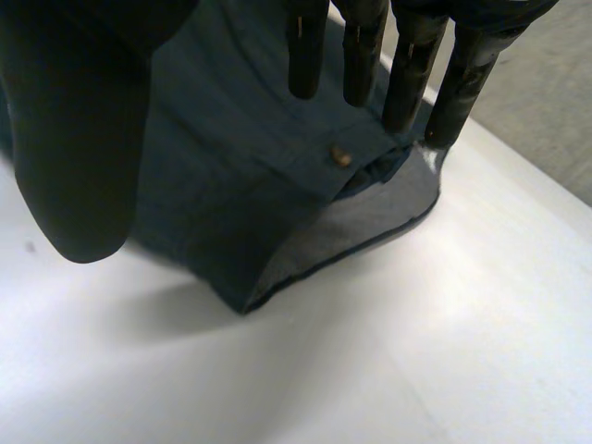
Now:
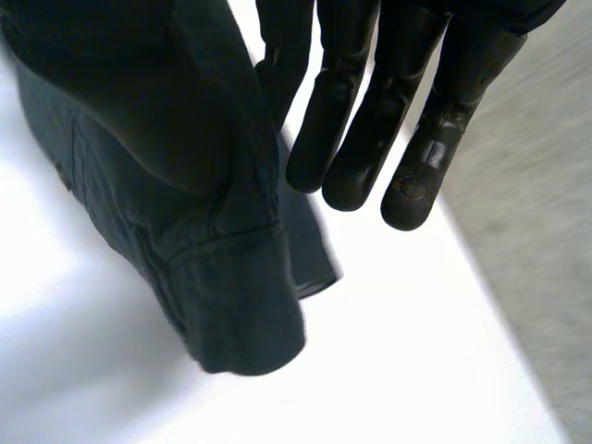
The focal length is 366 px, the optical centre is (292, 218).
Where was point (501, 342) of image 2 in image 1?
out of view
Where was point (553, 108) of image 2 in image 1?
out of view
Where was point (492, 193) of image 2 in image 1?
out of view
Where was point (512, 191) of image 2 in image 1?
out of view
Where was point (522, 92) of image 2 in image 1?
out of view
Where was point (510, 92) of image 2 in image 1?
out of view
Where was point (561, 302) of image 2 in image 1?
out of view
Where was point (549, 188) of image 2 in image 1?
out of view
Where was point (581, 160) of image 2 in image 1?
out of view
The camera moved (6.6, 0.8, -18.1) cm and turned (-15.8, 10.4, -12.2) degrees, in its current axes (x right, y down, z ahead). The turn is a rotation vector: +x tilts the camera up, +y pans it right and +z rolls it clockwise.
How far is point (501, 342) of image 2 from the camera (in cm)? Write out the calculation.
Match in image 1: out of view, so can't triangulate
Depth ~ 67.5 cm
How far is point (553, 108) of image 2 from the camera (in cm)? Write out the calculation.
Match in image 1: out of view, so can't triangulate
Depth ~ 61.5 cm
